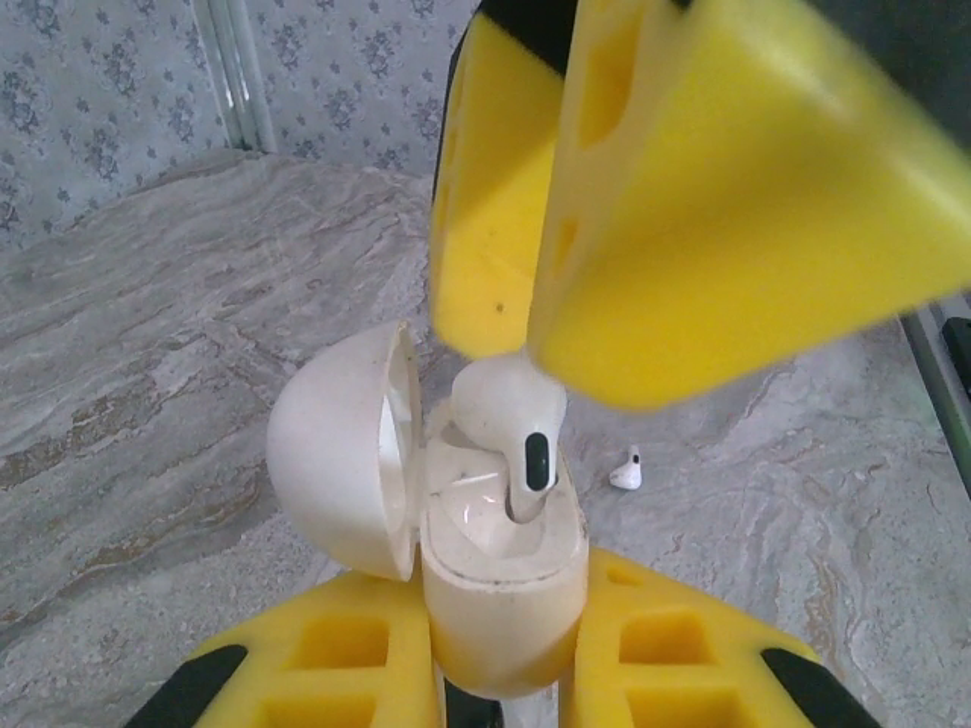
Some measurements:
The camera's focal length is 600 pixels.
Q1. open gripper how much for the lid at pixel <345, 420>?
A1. 0.018 metres

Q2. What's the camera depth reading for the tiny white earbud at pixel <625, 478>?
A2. 0.310 metres

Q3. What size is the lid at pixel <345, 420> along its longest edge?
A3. 0.028 metres

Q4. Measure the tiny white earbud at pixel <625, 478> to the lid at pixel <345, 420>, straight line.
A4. 0.262 metres

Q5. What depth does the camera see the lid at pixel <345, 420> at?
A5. 0.069 metres

